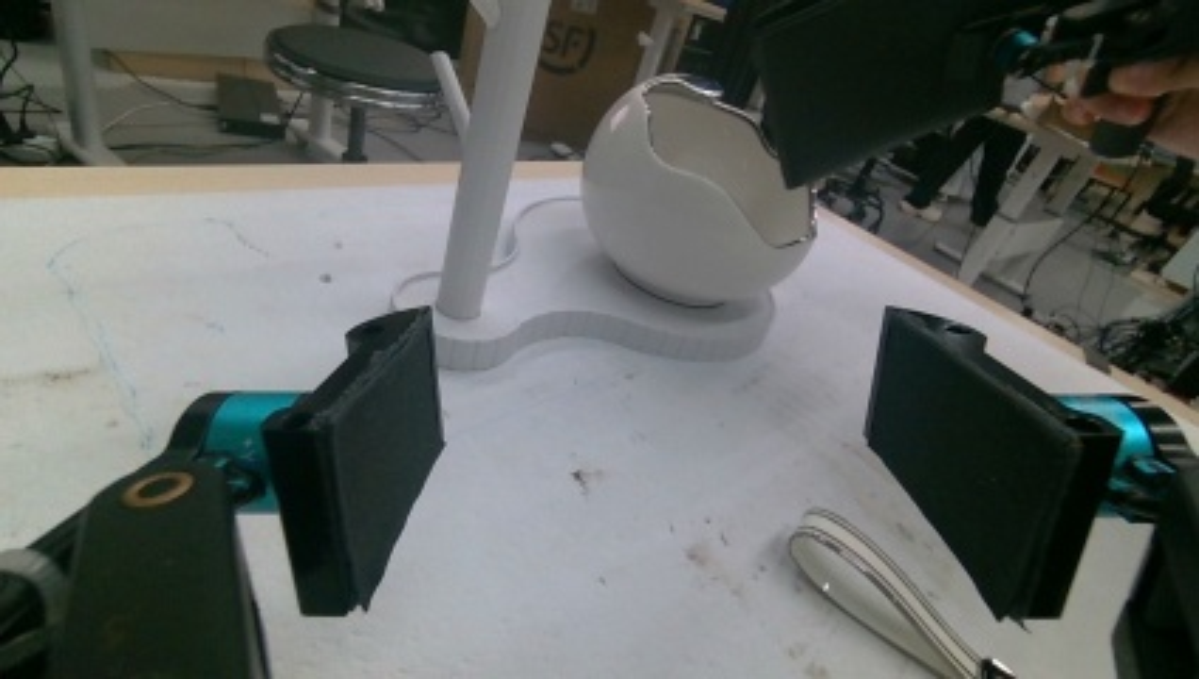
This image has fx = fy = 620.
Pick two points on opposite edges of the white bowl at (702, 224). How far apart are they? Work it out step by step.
Real span ≈ 12.3 cm
Edge pixels: (616, 105), (762, 292)
Apparent span = √((762 - 616)² + (292 - 105)²) = 237 px
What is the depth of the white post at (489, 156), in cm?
23.2
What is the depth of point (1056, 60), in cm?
26.7
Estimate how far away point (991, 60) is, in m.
0.277
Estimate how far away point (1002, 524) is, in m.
0.076
